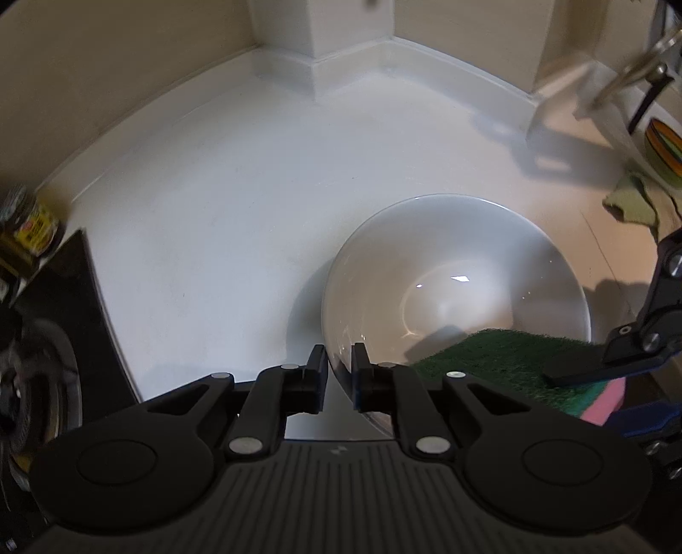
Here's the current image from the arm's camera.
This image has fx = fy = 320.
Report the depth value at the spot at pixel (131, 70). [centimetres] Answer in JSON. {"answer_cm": 29.0}
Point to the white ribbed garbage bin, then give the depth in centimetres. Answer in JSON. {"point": null, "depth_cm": null}
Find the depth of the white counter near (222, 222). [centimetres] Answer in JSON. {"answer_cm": 28.9}
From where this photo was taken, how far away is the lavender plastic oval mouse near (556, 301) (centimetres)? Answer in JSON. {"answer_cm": null}
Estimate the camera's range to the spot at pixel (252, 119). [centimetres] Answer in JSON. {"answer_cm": 36.9}
